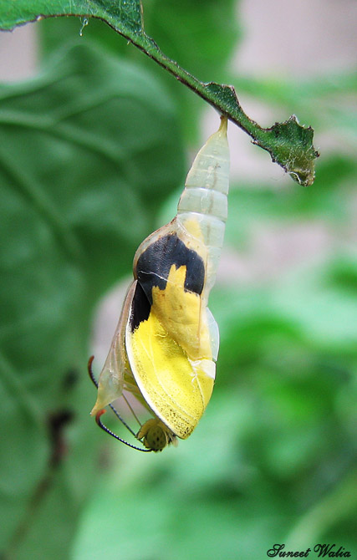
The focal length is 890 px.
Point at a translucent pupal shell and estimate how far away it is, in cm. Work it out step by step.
Pixel: (175, 304)
Opposite edges: (152, 412), (222, 119)
Size in pixels = sqrt((222 - 152)^2 + (412 - 119)^2) = 301 px
Real size ≈ 2.8 cm
Distance from the camera = focal length * real size / size in pixels = 890 * 2.8 / 301 = 8.3 cm
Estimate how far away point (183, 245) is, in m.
0.084
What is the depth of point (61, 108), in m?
0.093
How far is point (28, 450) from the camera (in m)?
0.101
